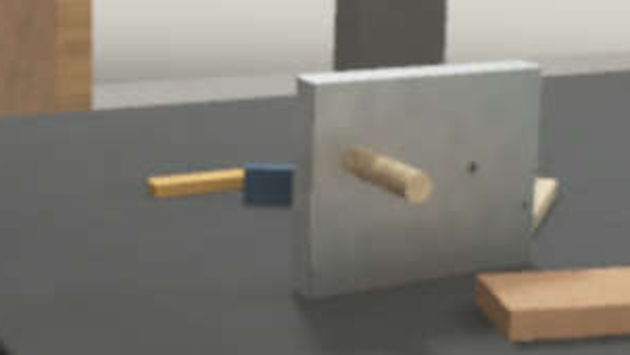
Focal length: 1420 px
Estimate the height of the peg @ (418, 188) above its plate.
0.063 m
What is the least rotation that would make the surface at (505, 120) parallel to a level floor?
90°
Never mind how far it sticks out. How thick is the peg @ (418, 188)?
0.015 m
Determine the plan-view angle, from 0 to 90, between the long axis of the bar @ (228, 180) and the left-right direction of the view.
28°
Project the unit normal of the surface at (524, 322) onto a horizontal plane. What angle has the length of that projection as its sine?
90°
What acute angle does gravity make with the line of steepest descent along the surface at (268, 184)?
0°
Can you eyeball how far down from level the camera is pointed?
14°
